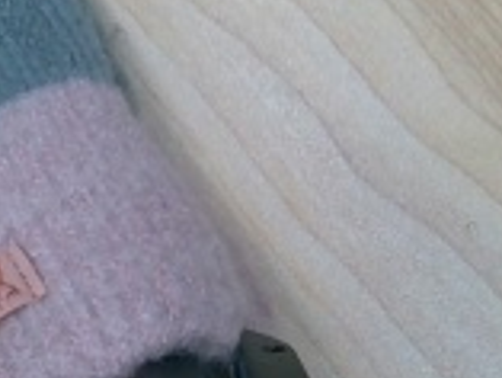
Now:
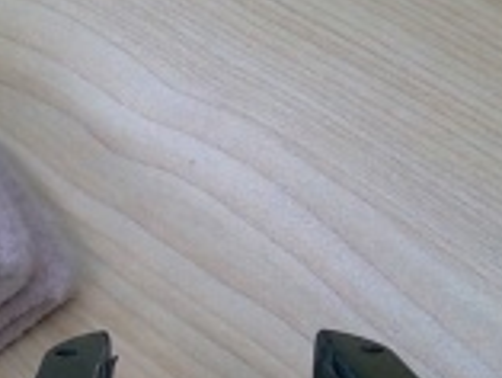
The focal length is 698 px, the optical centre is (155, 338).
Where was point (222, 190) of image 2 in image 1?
out of view
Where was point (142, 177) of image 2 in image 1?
[394, 228]
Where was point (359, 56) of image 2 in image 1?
out of view
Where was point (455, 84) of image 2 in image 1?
out of view
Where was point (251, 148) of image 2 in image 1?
out of view
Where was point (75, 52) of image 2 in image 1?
out of view
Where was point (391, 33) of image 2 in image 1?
out of view
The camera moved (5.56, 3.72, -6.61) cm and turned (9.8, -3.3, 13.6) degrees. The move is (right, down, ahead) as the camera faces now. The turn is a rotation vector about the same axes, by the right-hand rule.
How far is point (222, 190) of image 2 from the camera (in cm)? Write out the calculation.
In image 1: out of view, so can't triangulate
Depth ~ 19.9 cm
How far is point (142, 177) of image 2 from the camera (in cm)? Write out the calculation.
In image 1: (394, 228)
Lens distortion: small
Corrected for the turn = (394, 228) rotated by (-9.8, 3.3, -13.6) degrees = (416, 288)
Shift in x = 416 - 142 = 274 px
Pixels from centre = 416 - 155 = 261 px
Depth = (focal length * move right - pixels from centre * move ahead) / shift = (698 * 5.56 - 261 * (-6.61)) / 274 = (3880.88 - (-1725.21)) / 274 = 5606.09 / 274 = 20.5 cm
